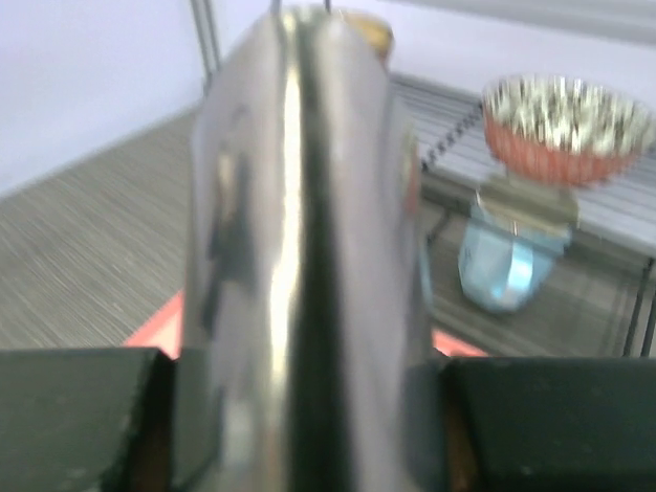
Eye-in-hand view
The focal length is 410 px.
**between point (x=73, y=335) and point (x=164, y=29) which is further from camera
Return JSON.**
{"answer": "point (x=164, y=29)"}

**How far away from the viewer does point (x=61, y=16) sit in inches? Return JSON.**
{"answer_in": 22.5}

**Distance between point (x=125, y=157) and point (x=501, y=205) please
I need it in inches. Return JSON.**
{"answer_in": 21.1}

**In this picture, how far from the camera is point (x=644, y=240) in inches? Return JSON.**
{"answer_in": 18.2}

